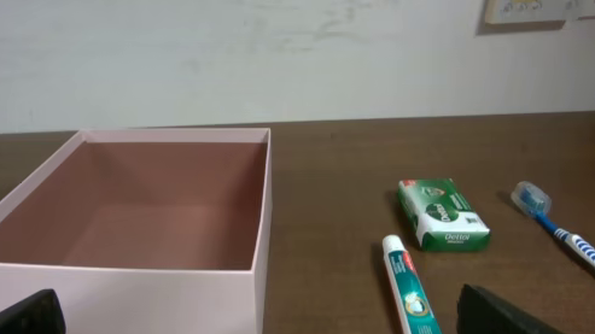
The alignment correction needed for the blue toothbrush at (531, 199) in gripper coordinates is 11 inches right and 5 inches down.
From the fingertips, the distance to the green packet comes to 12 inches.
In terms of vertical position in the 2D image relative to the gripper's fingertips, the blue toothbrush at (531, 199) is further up.
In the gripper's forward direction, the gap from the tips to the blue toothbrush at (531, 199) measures 11 inches.
